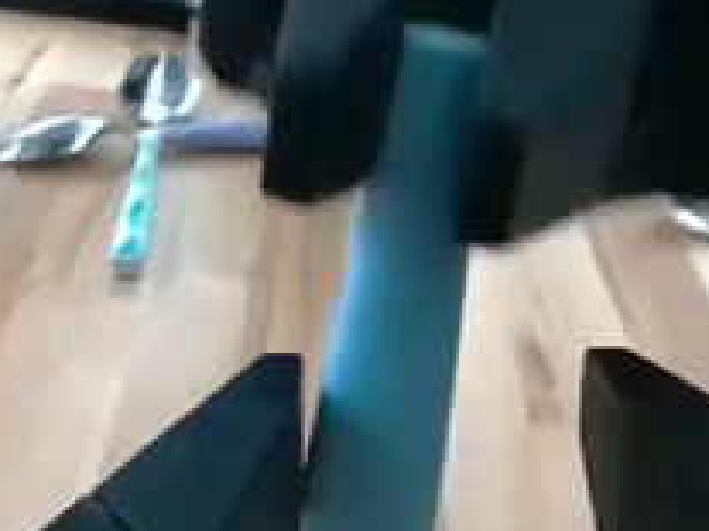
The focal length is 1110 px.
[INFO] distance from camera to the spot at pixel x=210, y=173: 0.481 m.
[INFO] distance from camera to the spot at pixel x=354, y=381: 0.104 m.
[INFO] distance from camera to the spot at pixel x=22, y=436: 0.329 m.
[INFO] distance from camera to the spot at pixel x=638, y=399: 0.094 m.
